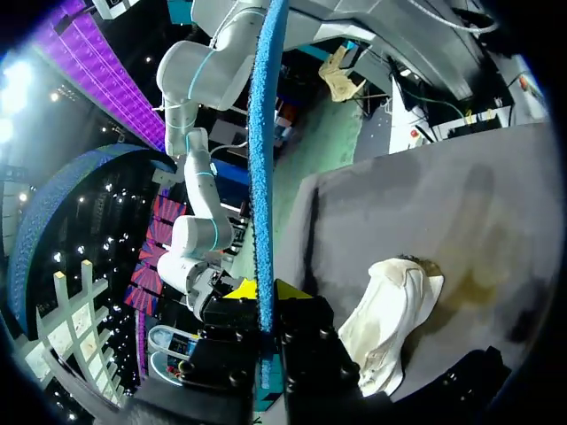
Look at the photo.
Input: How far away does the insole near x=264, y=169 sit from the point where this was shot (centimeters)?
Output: 6.0 cm
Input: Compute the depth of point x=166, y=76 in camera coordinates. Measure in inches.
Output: 9.5 in
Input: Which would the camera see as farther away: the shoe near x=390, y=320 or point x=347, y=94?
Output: point x=347, y=94
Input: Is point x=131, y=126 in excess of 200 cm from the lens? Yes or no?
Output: yes
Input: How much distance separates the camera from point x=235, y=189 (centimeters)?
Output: 638.8 cm
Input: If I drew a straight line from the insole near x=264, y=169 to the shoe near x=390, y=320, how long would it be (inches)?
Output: 9.3 in
